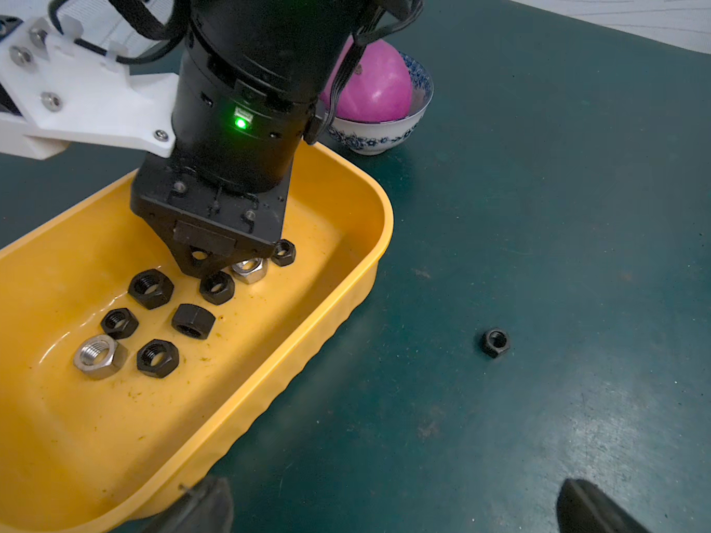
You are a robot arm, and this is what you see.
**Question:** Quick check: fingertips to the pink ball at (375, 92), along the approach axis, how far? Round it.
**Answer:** 26 centimeters.

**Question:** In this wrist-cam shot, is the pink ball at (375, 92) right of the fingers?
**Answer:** No.

